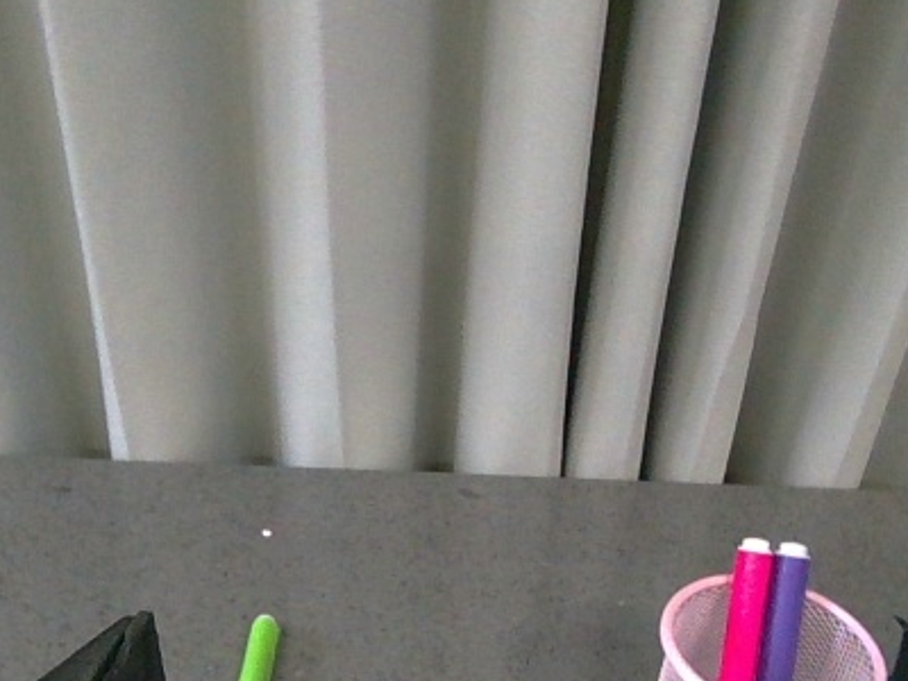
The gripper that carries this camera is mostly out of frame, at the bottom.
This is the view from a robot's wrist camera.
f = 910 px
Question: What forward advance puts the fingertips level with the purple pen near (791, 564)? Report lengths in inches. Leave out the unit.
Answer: 8.5

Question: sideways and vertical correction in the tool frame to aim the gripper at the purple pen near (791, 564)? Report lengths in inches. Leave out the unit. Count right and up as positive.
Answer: [5.3, -5.8]

